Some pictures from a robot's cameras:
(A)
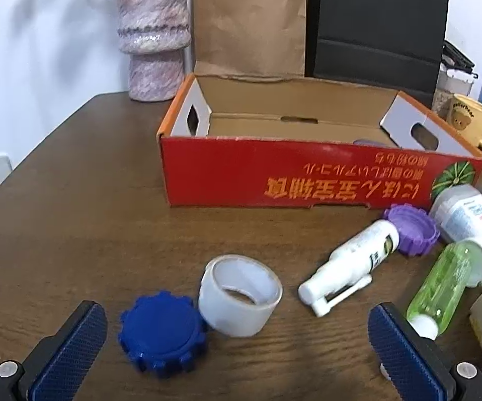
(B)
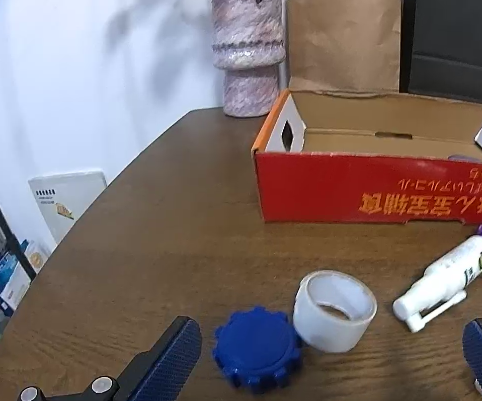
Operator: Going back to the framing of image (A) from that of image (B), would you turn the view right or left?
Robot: Right.
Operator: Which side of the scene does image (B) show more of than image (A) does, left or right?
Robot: Left.
